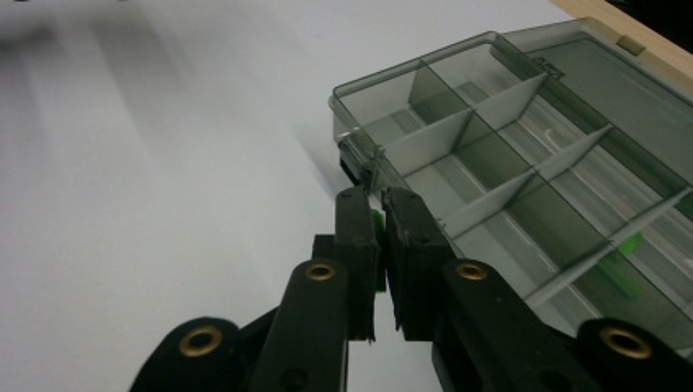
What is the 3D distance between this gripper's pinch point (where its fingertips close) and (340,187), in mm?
106

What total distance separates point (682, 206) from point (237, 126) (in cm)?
25.9

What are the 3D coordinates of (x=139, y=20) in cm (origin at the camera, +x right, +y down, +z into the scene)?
(-16.8, -14.3, 28.8)

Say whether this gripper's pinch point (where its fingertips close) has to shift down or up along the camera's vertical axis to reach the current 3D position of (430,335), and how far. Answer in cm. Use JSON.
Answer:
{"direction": "down", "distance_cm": 2.5}

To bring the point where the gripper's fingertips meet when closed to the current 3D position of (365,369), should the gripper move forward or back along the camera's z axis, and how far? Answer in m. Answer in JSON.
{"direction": "forward", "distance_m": 0.052}

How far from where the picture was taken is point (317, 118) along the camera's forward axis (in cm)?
24.5

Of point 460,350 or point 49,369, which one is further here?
point 49,369

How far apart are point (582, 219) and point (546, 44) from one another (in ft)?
0.582

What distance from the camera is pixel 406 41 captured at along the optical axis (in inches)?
11.64

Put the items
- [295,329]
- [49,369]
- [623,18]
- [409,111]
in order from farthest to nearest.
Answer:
[623,18], [409,111], [49,369], [295,329]

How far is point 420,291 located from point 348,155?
12.6 cm

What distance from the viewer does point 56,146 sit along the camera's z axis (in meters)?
0.219

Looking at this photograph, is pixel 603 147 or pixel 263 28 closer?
pixel 603 147

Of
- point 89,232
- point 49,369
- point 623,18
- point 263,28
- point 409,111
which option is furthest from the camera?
point 623,18

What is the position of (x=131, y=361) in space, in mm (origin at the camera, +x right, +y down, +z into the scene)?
(-98, 76, 160)

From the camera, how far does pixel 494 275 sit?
6.9cm

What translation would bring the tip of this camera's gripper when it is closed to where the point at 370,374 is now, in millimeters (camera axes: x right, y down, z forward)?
(2, 77, 52)

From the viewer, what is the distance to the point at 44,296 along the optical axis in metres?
0.173

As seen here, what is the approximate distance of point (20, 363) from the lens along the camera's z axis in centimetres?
15.8

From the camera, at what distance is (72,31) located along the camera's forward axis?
0.275m

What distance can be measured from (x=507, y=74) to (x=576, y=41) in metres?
0.101

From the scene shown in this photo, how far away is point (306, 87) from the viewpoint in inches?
10.22

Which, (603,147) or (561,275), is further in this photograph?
(603,147)

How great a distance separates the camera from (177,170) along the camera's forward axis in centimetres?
21.5

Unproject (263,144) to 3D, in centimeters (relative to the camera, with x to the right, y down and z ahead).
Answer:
(-5.3, -3.3, 23.0)

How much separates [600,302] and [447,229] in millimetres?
90

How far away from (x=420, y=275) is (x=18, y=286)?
205 mm
